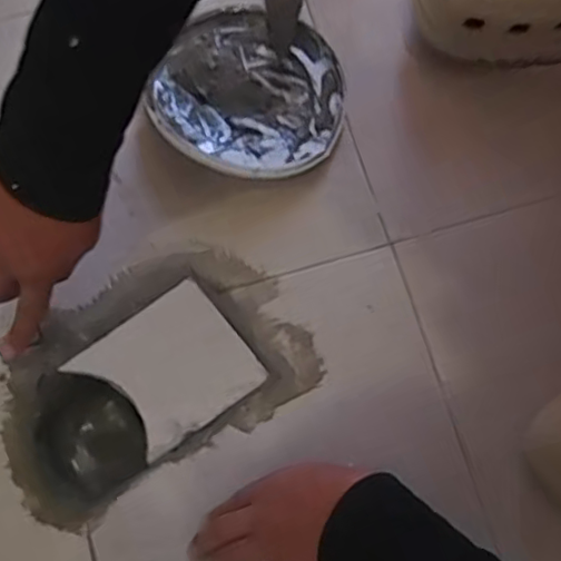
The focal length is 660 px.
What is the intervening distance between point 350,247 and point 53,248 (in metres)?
0.25

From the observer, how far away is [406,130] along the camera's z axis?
24.66 inches

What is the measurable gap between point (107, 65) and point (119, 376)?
0.24m

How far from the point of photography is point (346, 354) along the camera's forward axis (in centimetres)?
53.8

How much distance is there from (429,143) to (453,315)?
153 millimetres

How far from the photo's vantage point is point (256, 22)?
2.051 feet

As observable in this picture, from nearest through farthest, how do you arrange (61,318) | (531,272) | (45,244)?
1. (45,244)
2. (61,318)
3. (531,272)

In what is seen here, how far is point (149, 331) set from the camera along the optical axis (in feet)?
1.76

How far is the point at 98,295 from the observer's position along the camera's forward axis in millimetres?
543

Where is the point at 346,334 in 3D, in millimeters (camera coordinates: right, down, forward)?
(53, 45, 543)

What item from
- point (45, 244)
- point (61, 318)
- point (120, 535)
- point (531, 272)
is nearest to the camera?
point (45, 244)

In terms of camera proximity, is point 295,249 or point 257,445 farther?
point 295,249

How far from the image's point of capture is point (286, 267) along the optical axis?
0.56 metres

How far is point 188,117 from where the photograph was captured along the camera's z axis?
578mm

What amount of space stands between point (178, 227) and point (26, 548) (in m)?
0.29

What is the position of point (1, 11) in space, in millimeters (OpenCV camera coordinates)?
(-253, -238, 627)

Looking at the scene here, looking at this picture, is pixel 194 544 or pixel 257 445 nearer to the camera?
pixel 194 544

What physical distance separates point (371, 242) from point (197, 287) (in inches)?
5.87

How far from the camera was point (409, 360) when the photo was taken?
1.790ft

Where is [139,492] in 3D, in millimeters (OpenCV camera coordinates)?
(-109, 164, 490)

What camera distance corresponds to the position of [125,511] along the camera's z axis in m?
0.48

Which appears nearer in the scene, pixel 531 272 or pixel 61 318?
pixel 61 318

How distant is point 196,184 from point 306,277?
122mm
